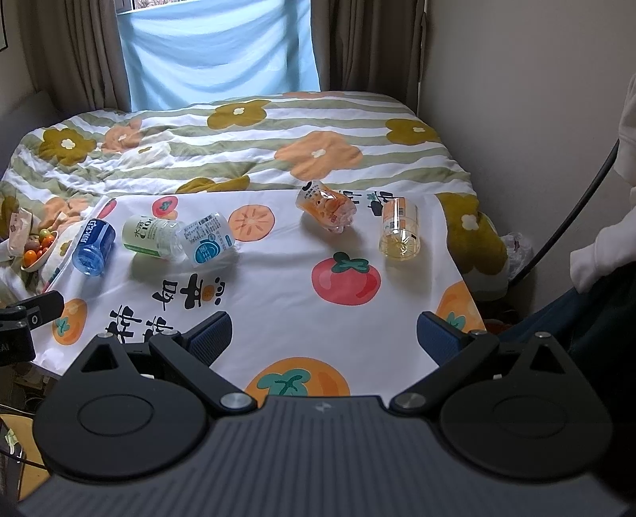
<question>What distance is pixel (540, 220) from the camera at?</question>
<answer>688 millimetres</answer>
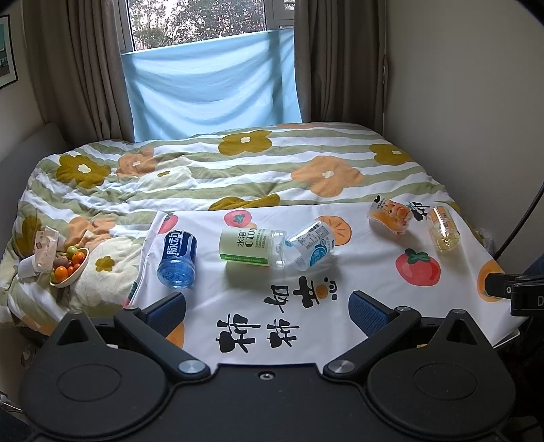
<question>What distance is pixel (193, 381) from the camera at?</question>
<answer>55 millimetres</answer>
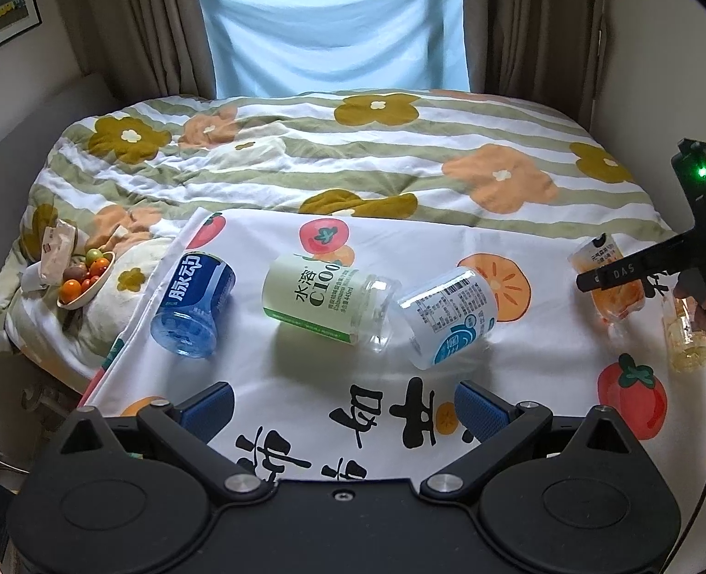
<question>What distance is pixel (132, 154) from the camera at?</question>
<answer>899 millimetres</answer>
